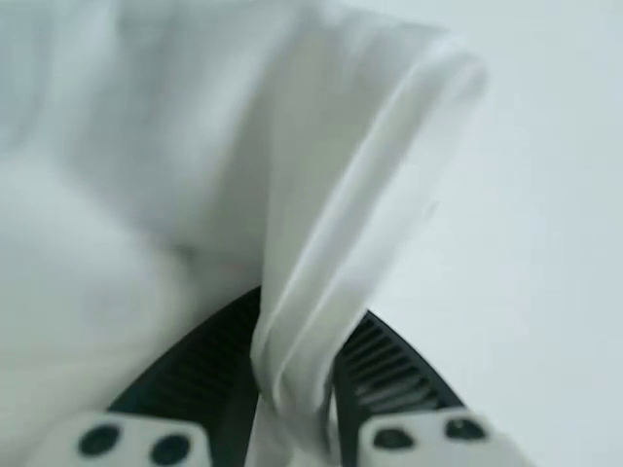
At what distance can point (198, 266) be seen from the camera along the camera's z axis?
136mm

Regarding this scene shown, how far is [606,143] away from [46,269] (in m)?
0.219

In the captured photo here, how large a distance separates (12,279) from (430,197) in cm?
13.0

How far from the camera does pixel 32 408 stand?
0.103m

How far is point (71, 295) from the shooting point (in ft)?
0.365

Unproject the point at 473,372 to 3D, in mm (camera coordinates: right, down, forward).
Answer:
(54, 49, 156)

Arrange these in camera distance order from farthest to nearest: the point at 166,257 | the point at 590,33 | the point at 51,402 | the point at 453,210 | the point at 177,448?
the point at 590,33
the point at 453,210
the point at 166,257
the point at 51,402
the point at 177,448

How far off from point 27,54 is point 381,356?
0.400ft

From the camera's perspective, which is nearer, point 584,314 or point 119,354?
point 119,354

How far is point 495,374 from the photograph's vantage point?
0.522 feet

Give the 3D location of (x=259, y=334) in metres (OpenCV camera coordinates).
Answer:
(-0.017, 0.027, 0.117)

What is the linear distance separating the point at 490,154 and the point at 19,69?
15.7cm

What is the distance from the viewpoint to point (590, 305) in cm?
17.9

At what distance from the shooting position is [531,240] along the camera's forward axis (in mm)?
173

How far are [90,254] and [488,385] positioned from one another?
136 mm

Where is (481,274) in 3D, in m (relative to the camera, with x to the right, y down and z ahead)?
(0.059, 0.015, 0.163)

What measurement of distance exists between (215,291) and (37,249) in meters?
0.049

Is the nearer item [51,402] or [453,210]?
[51,402]

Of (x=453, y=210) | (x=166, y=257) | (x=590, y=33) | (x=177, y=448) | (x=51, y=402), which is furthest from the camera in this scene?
(x=590, y=33)

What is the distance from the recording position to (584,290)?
7.04 inches

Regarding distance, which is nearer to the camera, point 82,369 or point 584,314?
point 82,369

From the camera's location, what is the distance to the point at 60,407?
10.4 centimetres

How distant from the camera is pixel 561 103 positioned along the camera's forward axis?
0.189 metres
